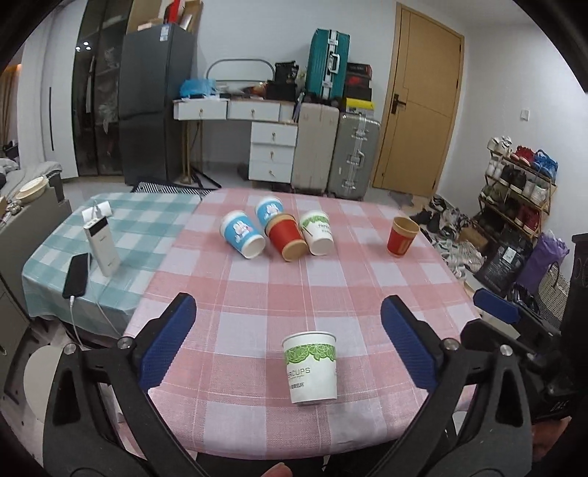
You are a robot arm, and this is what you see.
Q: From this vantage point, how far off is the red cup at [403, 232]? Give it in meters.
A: 0.512 m
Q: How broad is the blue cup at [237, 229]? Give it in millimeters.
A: 63 mm
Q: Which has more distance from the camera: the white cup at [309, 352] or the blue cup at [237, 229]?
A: the blue cup
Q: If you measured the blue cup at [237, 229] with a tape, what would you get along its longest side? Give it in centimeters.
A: 11.2 cm
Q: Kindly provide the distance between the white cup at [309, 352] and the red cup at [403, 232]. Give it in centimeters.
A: 39.7 cm
